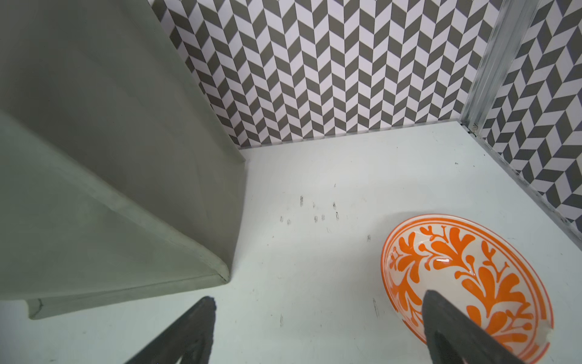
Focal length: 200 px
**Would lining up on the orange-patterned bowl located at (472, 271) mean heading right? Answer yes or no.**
yes

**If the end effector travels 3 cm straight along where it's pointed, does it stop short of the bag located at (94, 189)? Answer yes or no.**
yes

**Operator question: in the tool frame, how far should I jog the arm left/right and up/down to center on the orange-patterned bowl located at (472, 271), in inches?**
right 6.5 in, then down 2.8 in

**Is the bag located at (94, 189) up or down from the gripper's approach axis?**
up

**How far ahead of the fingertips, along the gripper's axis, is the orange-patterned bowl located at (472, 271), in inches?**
3.4 in

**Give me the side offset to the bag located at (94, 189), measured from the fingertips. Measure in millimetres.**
left 145 mm

